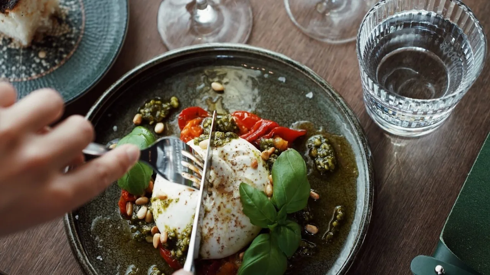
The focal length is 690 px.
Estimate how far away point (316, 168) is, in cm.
52.8
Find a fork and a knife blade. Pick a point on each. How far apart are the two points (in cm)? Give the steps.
Fork: at (166, 160), depth ≈ 48.4 cm
Knife blade: at (200, 204), depth ≈ 48.2 cm
Gap in the image plane ≈ 3.9 cm
Depth gap = 48.4 - 48.2 = 0.2 cm
Distance = √(gap in the image plane² + depth gap²) = √(3.9² + 0.2²) = 3.9 cm
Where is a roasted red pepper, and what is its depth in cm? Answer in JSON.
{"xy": [285, 133], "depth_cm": 53.3}
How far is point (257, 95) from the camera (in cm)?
55.4
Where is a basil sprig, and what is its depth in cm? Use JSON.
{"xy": [140, 168], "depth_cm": 51.0}
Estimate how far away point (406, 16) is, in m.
0.55
